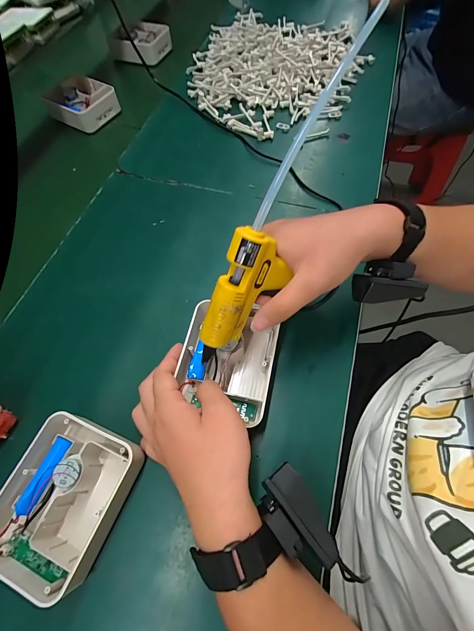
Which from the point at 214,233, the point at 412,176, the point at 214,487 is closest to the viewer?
the point at 214,487

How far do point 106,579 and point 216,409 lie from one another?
7.66 inches

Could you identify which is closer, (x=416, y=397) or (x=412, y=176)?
(x=416, y=397)

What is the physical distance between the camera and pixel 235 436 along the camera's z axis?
0.24 metres

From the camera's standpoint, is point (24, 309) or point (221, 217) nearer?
point (24, 309)

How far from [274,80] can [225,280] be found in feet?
1.82

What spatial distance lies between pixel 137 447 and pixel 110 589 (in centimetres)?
11.9

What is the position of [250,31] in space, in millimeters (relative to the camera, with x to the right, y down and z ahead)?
(31, -669, 711)

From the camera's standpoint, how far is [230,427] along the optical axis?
248mm

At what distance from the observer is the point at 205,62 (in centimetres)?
66.5

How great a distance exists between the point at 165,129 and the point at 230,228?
26.6 centimetres

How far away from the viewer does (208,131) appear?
558 millimetres

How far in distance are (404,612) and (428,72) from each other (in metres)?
1.21

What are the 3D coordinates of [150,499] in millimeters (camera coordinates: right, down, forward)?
(-85, 181, 298)

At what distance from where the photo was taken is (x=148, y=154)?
529mm

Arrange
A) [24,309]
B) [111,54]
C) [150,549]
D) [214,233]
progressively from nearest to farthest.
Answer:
[150,549] → [24,309] → [214,233] → [111,54]

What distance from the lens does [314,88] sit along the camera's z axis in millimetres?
604

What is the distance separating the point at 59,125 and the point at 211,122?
0.32 meters

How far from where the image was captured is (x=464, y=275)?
1.142 feet

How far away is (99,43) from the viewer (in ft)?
3.02

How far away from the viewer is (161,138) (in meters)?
0.55

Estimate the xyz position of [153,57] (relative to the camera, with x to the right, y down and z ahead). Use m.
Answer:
(-0.193, -0.597, 0.698)
